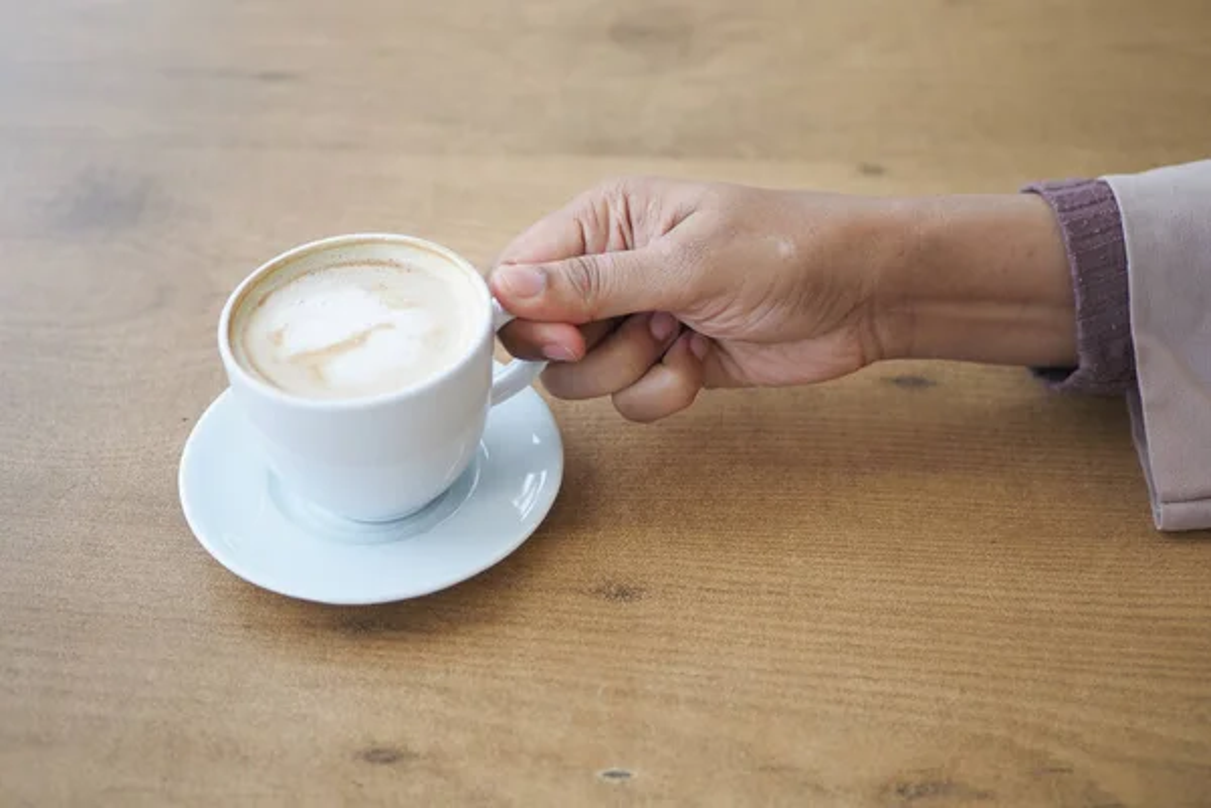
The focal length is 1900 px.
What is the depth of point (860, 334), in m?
0.762
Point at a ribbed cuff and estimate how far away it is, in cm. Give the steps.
Location: (1092, 287)
Endpoints: (1082, 180), (1105, 394)
Size in the image = sqrt((1105 - 1082)**2 + (394 - 180)**2) = 215 px
True size ~ 8.2 cm
Depth = focal length * true size / size in the image = 1900 * 8.2 / 215 = 72.5 cm
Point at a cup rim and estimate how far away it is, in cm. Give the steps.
Location: (358, 400)
Endpoints: (218, 344), (491, 299)
Size in the image = sqrt((491 - 218)**2 + (344 - 299)**2) = 277 px
True size ~ 9.4 cm
Depth = focal length * true size / size in the image = 1900 * 9.4 / 277 = 64.5 cm
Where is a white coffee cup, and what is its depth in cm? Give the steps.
Location: (384, 425)
Endpoints: (271, 469), (509, 316)
Size in the image = sqrt((509 - 271)**2 + (469 - 316)**2) = 283 px
True size ~ 9.8 cm
Depth = focal length * true size / size in the image = 1900 * 9.8 / 283 = 65.8 cm
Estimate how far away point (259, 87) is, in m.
0.947
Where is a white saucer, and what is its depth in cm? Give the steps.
Location: (362, 548)
Endpoints: (192, 524), (552, 503)
Size in the image = sqrt((552 - 192)**2 + (524 - 503)**2) = 361 px
True size ~ 13.0 cm
Depth = focal length * true size / size in the image = 1900 * 13.0 / 361 = 68.4 cm
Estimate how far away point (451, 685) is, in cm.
64.6
